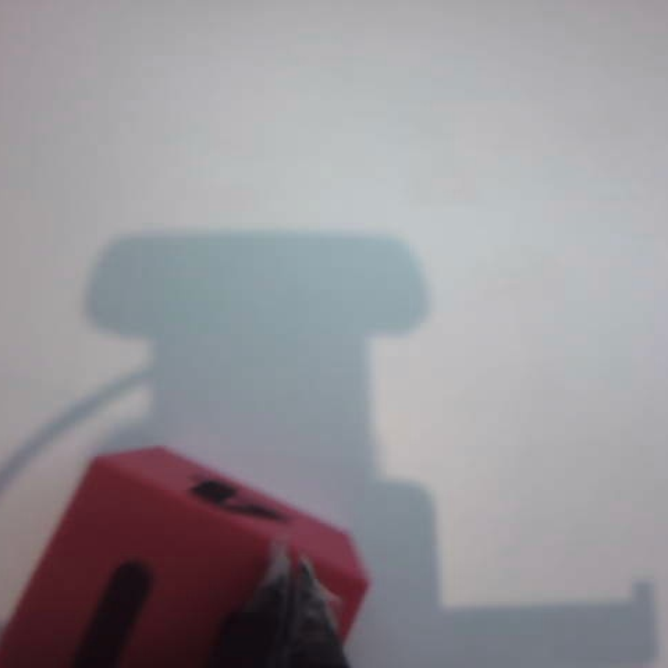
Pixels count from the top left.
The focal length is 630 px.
(1) Sideways adjustment for the red block located at (x=157, y=550)? I need it in millimeters. A rough figure will do.
Solution: left by 24 mm
(2) How much approach distance remains between the fingertips and the red block located at (x=157, y=550)? I need it in millimeters. A rough figure will do.
Solution: 9 mm
